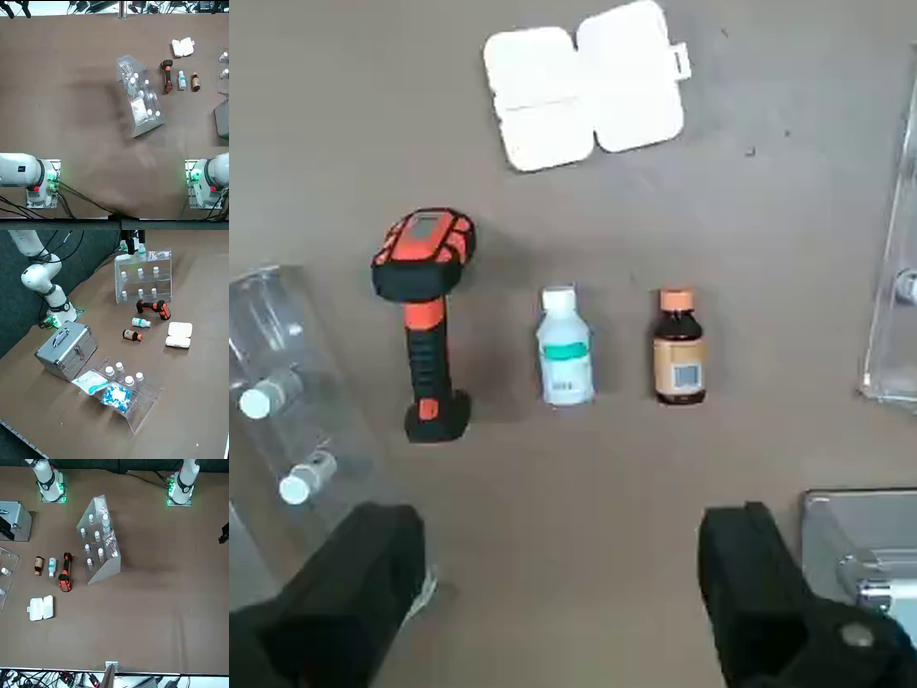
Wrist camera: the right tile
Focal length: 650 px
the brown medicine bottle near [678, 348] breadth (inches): 1.8
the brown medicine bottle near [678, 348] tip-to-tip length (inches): 3.9
